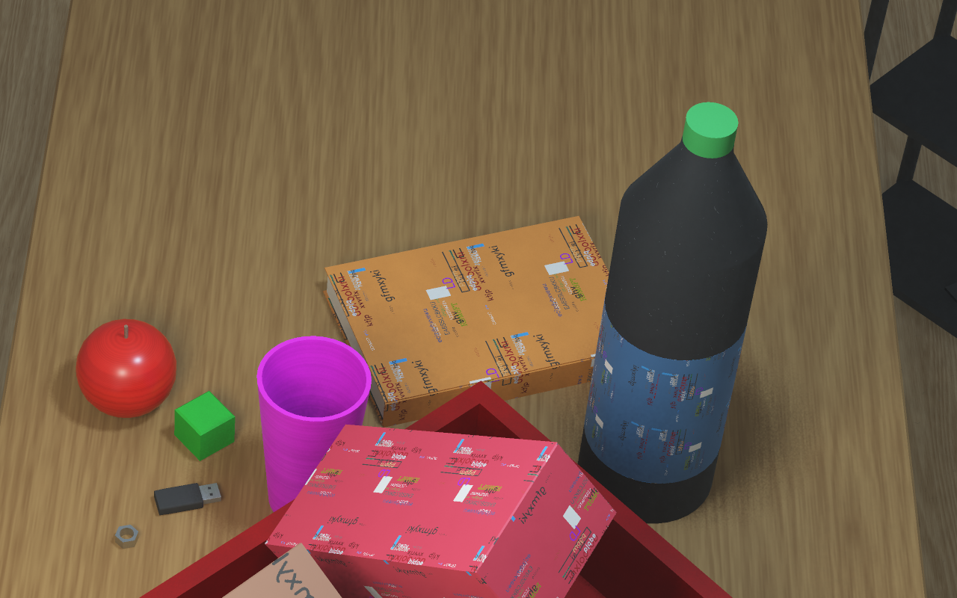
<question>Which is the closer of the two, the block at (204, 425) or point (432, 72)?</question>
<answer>The block at (204, 425).</answer>
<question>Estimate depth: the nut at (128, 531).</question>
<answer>~1.83 meters.</answer>
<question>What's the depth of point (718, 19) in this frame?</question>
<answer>~2.22 meters.</answer>
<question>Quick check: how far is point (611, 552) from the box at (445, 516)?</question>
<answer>~0.20 meters.</answer>
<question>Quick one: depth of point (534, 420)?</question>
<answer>~1.92 meters.</answer>
